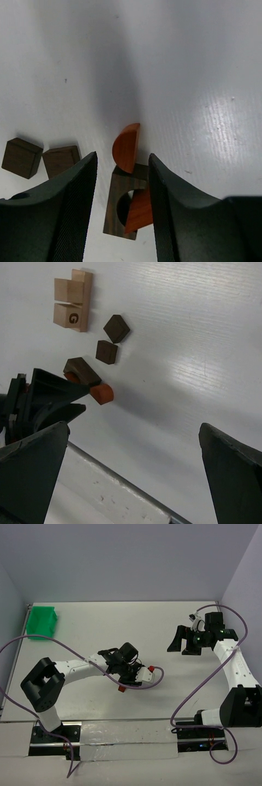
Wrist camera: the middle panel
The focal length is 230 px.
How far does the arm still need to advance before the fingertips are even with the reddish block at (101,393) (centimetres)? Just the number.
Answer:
16.1
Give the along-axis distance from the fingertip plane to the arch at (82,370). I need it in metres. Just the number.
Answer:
0.198
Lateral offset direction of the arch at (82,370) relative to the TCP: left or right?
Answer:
left
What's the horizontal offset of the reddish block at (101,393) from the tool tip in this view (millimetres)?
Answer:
left: 59
